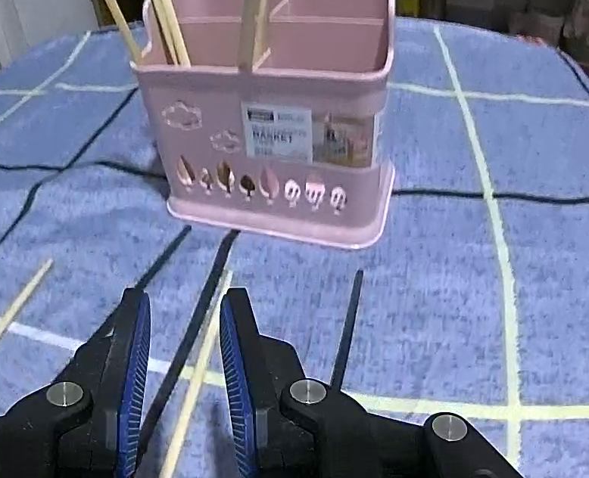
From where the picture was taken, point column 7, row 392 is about 20.7 cm away.
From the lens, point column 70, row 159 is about 36.2 cm away.
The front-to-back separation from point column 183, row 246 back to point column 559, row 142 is 6.3 cm.
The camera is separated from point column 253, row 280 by 26.5 cm.
